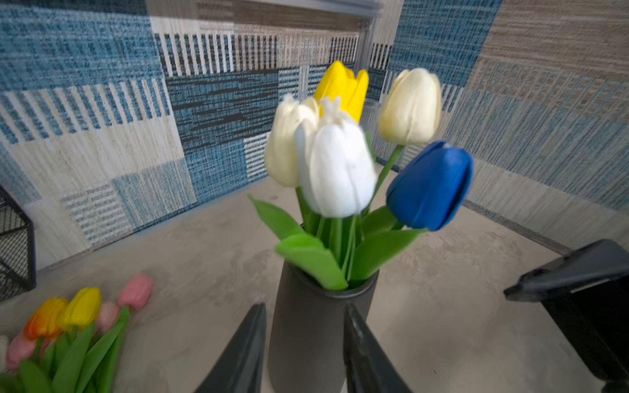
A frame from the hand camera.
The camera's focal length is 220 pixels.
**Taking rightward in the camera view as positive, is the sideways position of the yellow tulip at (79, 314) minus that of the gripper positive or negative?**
negative

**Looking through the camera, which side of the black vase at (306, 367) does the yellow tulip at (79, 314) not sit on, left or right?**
right

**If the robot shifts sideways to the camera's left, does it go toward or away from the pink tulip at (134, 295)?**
toward

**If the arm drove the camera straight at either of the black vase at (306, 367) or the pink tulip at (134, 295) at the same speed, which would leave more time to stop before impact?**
the pink tulip

